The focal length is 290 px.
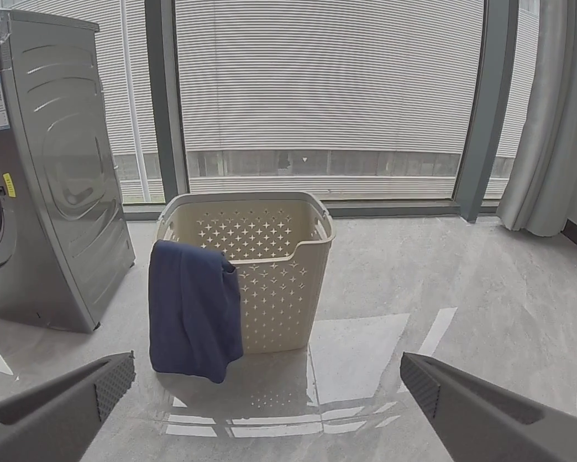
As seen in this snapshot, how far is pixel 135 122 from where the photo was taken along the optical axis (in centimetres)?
110.8

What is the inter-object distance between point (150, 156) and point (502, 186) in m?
1.92

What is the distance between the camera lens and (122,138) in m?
1.15

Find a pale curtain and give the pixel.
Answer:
(547, 65)

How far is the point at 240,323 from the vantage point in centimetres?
58.6

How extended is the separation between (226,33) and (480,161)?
1328mm

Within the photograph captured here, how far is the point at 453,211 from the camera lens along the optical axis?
4.871 ft

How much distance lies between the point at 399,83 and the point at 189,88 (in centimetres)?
94.0

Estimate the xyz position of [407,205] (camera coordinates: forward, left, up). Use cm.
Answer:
(145.8, -62.7, 12.7)

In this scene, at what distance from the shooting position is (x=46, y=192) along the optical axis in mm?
502

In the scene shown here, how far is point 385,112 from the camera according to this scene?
1252 millimetres

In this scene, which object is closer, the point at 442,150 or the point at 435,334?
the point at 435,334

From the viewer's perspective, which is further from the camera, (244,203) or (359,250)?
(359,250)

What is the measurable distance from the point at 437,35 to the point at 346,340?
1.33 metres

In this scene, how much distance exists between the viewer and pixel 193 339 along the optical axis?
0.56m

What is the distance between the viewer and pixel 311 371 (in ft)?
2.27

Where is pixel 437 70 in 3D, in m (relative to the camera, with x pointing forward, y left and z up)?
(1.163, -0.719, 0.739)

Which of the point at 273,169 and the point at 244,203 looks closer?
the point at 244,203
